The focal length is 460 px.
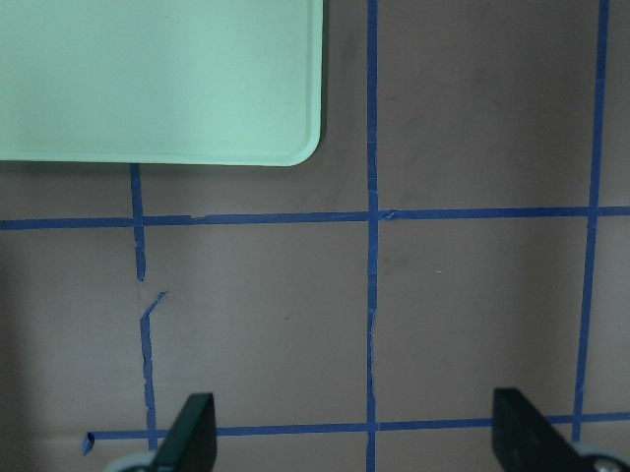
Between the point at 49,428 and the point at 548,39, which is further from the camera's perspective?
the point at 49,428

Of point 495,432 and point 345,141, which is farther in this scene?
point 345,141

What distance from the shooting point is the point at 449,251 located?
19.39 inches

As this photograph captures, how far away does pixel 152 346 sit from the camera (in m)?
0.495

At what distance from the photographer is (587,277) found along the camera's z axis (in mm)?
503

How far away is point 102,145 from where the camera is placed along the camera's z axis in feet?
1.512

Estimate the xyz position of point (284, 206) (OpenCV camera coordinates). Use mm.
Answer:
(-33, -33, 478)

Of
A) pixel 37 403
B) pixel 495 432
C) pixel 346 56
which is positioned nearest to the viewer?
pixel 495 432

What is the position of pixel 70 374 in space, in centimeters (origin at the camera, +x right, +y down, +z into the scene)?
(-26.7, 14.9, 49.5)

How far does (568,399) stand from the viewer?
0.523m

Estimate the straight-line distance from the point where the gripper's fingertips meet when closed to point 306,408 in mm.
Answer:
377

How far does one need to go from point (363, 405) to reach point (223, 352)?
167mm

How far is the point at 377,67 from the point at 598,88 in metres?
0.232

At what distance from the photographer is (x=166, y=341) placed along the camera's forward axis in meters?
0.494

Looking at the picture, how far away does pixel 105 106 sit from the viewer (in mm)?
455

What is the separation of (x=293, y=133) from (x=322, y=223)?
3.85 inches

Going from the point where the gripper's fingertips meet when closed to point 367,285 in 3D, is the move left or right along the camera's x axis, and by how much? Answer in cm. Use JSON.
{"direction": "right", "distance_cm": 4.3}

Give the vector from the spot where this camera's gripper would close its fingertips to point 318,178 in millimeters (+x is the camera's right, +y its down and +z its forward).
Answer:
(-10, -119, 315)

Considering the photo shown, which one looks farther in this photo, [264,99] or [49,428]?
[49,428]

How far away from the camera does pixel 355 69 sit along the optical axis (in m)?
0.461

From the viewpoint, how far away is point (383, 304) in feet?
1.633

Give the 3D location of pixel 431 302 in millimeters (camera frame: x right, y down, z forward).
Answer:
(126, 71, 500)

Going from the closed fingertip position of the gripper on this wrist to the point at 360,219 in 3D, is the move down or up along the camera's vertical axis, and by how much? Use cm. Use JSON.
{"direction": "up", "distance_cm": 7.7}

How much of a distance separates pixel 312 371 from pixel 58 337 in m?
0.276

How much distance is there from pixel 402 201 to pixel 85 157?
32.5cm

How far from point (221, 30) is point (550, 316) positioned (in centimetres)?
46.2

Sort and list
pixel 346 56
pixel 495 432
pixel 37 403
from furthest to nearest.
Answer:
pixel 37 403
pixel 346 56
pixel 495 432
